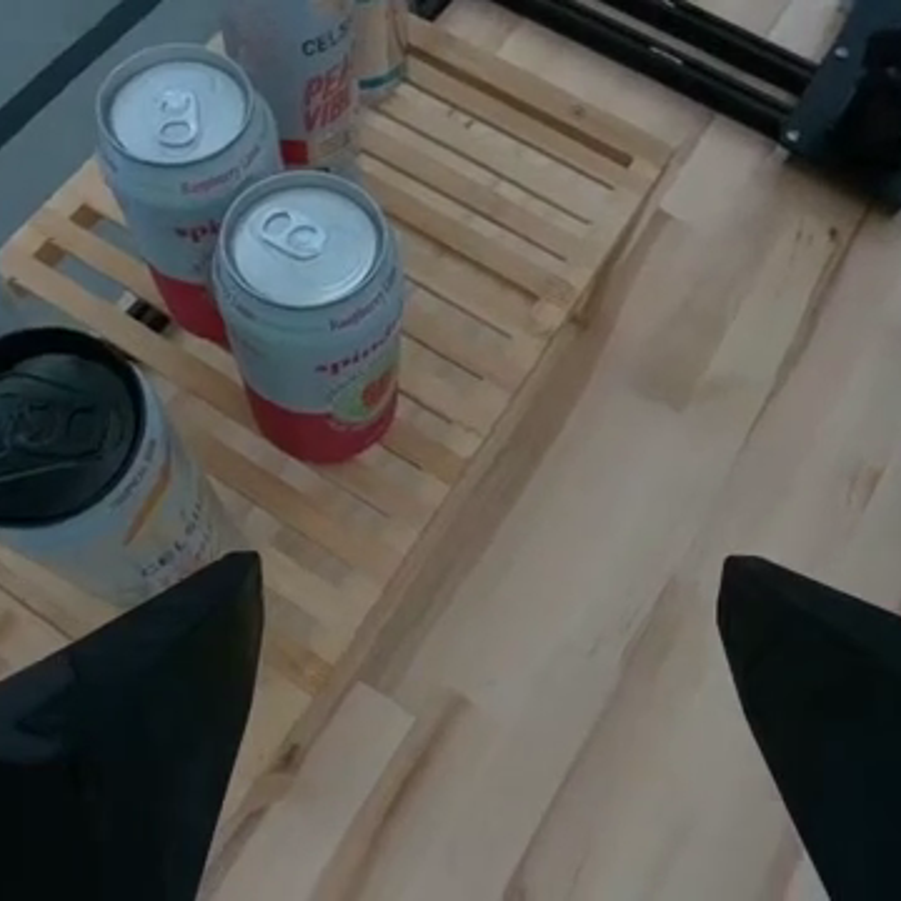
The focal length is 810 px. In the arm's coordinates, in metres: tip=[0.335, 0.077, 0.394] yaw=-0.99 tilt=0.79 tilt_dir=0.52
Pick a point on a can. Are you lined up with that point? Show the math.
Can: at (309, 279)
Spot straight below the gripper: (406, 779)
Error right in the picture ≈ -0.043 m
Error up in the picture ≈ 0.132 m
Picture right, in the arm's axes = (cos(yaw), sin(yaw)) = (cos(-0.99), sin(-0.99)) = (0.549, -0.836)
Picture up, in the arm's axes = (-sin(yaw), cos(yaw)) = (0.836, 0.549)
Move = error right × picture right + error up × picture up = -0.043 × (0.549, -0.836) + 0.132 × (0.836, 0.549) = (0.087, 0.108) m
New position = tip + move = (0.335, 0.077) + (0.087, 0.108) = (0.422, 0.185) m
Length of the move = √(0.087² + 0.108²) = 0.139 m
Lined up (within 0.02 m)? 0.139 ≥ 0.02, so no
